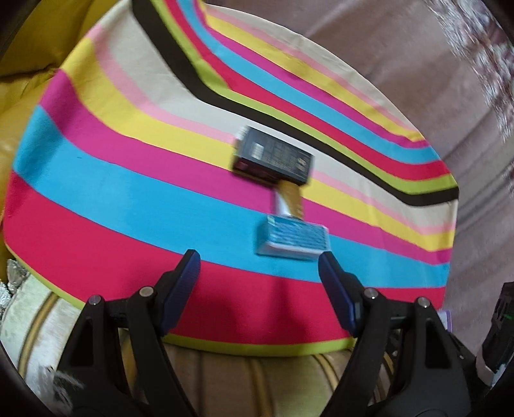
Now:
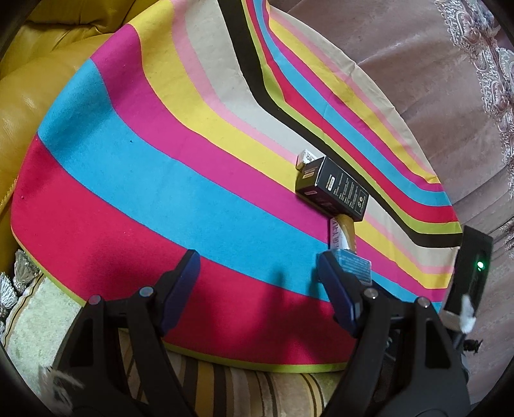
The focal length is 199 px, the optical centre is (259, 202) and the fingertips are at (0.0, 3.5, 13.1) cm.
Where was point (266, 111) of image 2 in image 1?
[205, 102]
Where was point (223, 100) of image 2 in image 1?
[157, 103]
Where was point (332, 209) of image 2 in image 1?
[270, 178]
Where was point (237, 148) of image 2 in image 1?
[170, 142]
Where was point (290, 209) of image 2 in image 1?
[224, 186]
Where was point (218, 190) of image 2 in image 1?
[149, 181]
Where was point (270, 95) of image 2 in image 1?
[210, 86]
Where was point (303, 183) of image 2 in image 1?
[234, 159]
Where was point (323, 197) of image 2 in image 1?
[255, 167]
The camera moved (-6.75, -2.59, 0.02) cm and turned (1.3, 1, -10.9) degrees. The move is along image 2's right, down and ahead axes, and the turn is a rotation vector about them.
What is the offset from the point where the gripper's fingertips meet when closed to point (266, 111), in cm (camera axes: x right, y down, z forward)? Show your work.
In image 1: (205, 102)
Lens distortion: too large to triangulate
Estimated depth ≈ 27.1 cm
Right of the camera ≈ 1.1 cm
Down from the camera ≈ -13.5 cm
Offset = (right, down, depth) - fingertips = (1.1, -13.5, 27.1) - (0.0, 3.5, 13.1) = (1.1, -17.0, 14.0) cm
Between the fingers? no
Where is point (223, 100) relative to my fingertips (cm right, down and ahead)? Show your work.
In image 1: (157, 103)
Lens distortion: too large to triangulate
Estimated depth ≈ 21.4 cm
Right of the camera ≈ -4.3 cm
Down from the camera ≈ -12.3 cm
Offset = (right, down, depth) - fingertips = (-4.3, -12.3, 21.4) - (0.0, 3.5, 13.1) = (-4.3, -15.8, 8.3) cm
Between the fingers? no
